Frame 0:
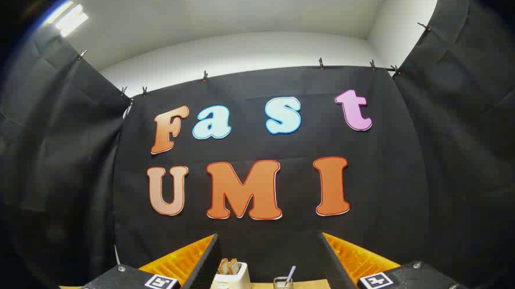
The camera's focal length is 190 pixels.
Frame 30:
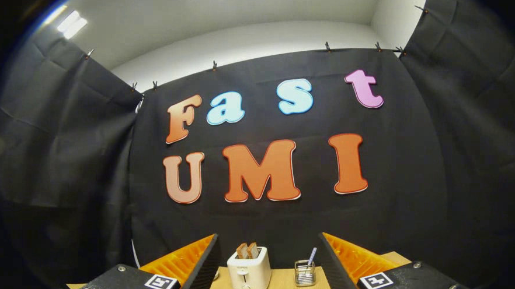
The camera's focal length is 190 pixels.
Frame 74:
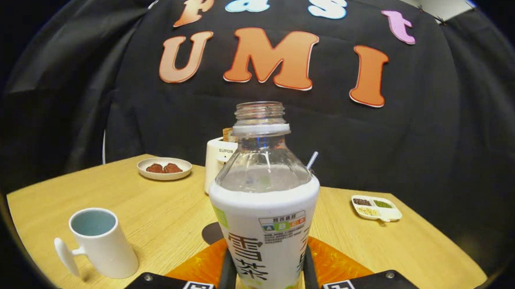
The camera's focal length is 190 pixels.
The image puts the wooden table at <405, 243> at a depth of 25.4 cm.
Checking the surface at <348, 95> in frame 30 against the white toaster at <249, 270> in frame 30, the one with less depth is the white toaster at <249, 270> in frame 30.
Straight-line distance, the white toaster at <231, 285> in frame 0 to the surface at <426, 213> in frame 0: 90.4 cm.
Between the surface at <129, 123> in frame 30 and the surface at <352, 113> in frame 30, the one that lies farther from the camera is the surface at <129, 123> in frame 30.
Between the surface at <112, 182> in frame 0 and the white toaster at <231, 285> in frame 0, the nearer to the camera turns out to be the white toaster at <231, 285> in frame 0.
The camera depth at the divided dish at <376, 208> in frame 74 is 41.9 cm.
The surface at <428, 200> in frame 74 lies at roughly 57.3 cm from the camera.
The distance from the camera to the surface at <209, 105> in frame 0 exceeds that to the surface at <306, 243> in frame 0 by 42.1 cm.
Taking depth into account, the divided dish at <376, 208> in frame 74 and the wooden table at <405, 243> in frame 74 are 17.0 cm apart.
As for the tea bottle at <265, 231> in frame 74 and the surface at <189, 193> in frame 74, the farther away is the surface at <189, 193> in frame 74.
